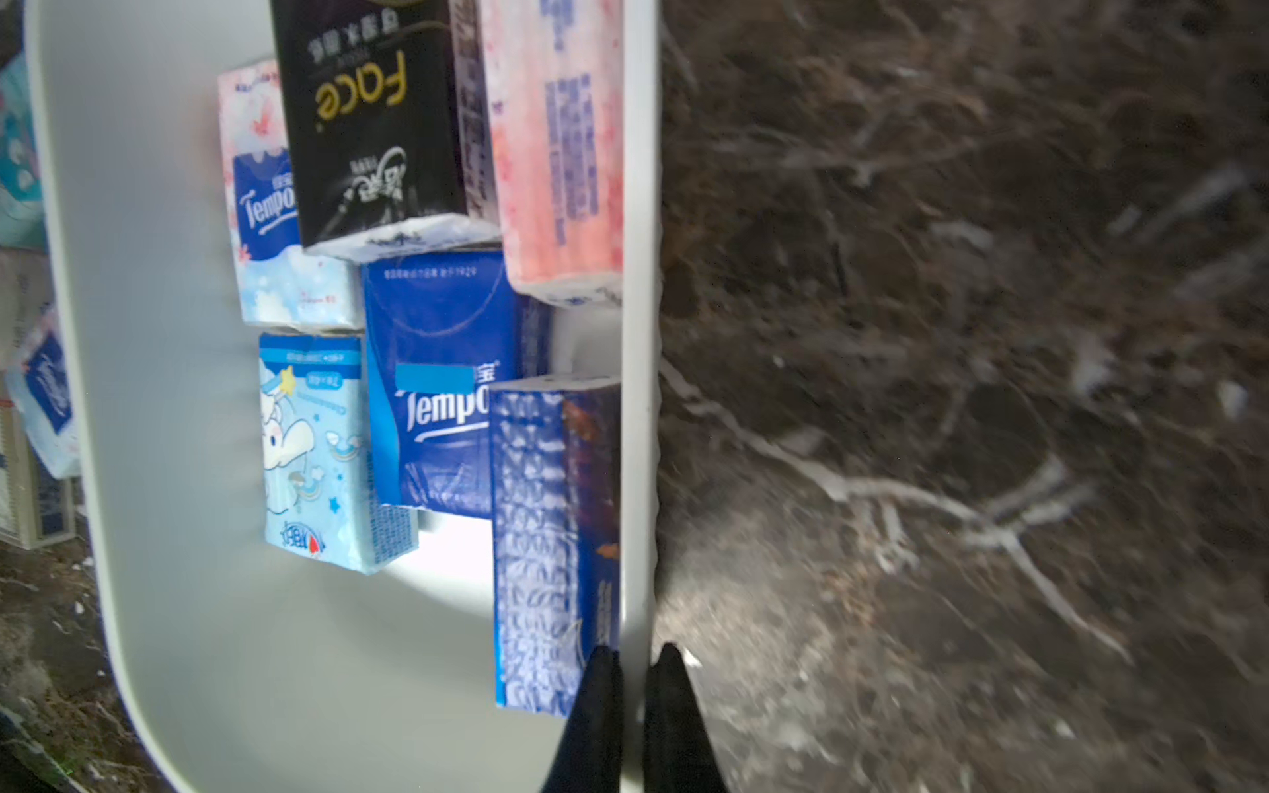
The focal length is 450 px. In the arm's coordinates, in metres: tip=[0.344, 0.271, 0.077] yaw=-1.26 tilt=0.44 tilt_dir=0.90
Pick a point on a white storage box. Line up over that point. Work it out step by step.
White storage box: at (301, 675)
Where the gripper would land: (630, 661)
Error right in the picture ≈ -0.130 m
Error up in the picture ≈ -0.045 m
Picture right, in the arm's axes = (cos(yaw), sin(yaw)) = (cos(-1.26), sin(-1.26)) = (0.306, -0.952)
Picture up, in the arm's axes = (-sin(yaw), cos(yaw)) = (0.952, 0.306)
Move = error right * picture right + error up * picture up = -0.130 * (0.306, -0.952) + (-0.045) * (0.952, 0.306) = (-0.083, 0.110) m
New position = tip + move = (0.344, 0.271) + (-0.083, 0.110) = (0.261, 0.381) m
Distance to move = sqrt((-0.083)^2 + 0.110^2) = 0.138 m
Lined up before moving (within 0.02 m)? 0.138 >= 0.02, so no
